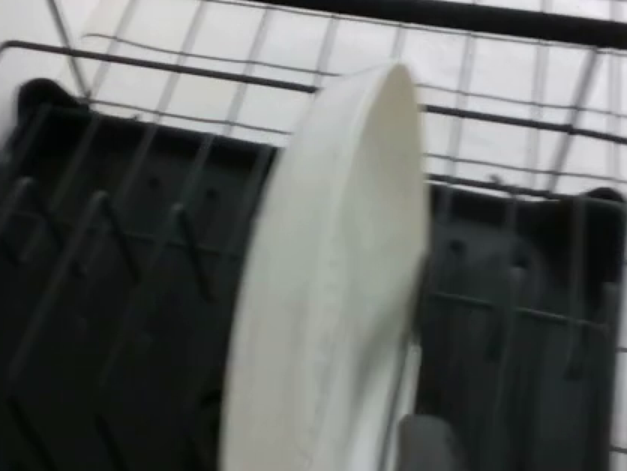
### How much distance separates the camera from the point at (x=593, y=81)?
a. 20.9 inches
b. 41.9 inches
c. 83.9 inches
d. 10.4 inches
a

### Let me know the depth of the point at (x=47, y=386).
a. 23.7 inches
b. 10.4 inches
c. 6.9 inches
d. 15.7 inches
d

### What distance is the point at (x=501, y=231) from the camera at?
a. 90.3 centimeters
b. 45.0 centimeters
b

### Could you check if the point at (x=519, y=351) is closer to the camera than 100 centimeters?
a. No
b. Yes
b

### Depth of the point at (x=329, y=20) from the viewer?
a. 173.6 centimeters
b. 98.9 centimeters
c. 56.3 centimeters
c

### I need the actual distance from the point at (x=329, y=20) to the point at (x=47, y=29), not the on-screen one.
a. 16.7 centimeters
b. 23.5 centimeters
a

